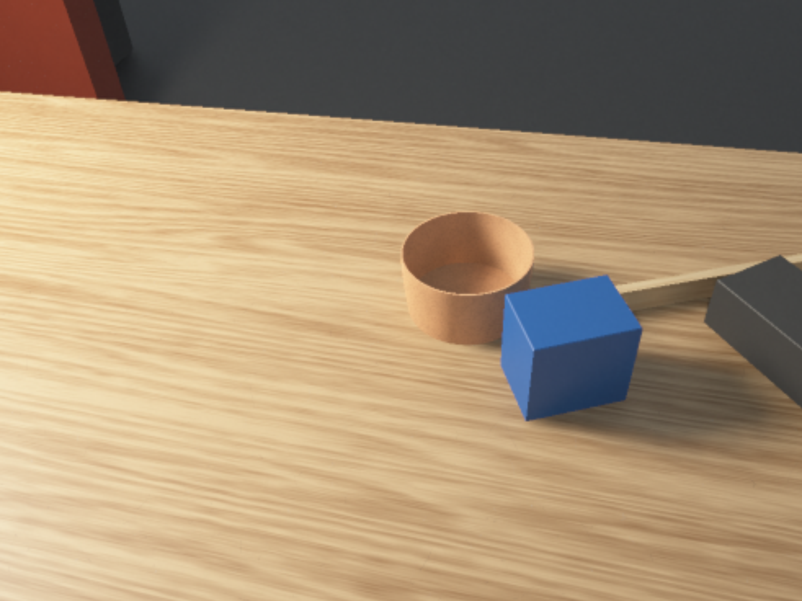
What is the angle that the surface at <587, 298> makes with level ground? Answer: 0 degrees
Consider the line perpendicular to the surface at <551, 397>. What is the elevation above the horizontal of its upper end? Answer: 0 degrees
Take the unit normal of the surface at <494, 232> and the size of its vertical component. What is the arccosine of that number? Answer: 87 degrees
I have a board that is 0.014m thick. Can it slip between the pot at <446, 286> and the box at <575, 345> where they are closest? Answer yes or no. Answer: yes
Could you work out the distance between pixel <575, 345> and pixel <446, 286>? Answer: 0.183m
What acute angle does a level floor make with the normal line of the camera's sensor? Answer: 42 degrees
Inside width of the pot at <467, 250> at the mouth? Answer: 0.108m
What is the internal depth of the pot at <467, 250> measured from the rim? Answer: 0.055m
